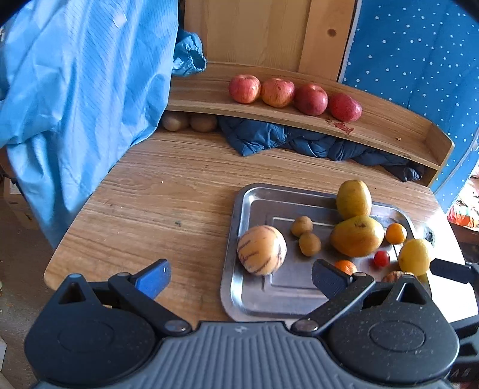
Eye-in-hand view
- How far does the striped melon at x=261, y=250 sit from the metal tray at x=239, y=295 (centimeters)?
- about 6 cm
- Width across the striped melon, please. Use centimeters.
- about 5 cm
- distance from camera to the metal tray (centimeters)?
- about 22 cm
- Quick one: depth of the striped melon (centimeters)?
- about 21 cm
